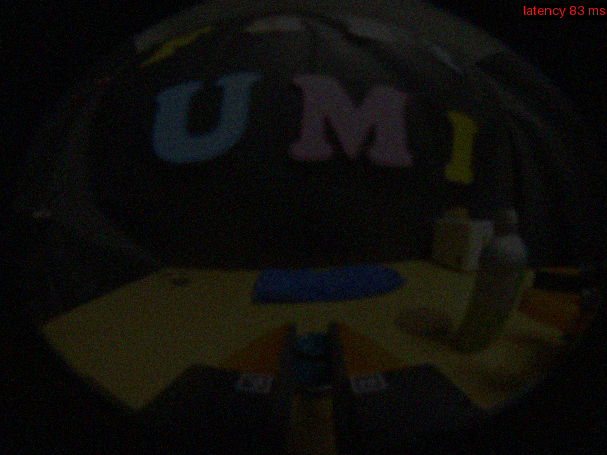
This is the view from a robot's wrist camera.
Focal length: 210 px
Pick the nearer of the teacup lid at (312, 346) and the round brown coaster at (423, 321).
the teacup lid
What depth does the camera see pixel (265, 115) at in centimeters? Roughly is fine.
~46 centimeters
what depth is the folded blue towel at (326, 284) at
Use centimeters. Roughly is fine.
~38 centimeters
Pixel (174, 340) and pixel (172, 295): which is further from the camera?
pixel (172, 295)
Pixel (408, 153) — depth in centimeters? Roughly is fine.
~49 centimeters
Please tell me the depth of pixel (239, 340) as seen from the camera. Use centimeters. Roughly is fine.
~22 centimeters
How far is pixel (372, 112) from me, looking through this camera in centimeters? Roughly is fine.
~47 centimeters
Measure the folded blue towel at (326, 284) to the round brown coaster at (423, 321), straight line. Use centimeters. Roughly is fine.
~20 centimeters
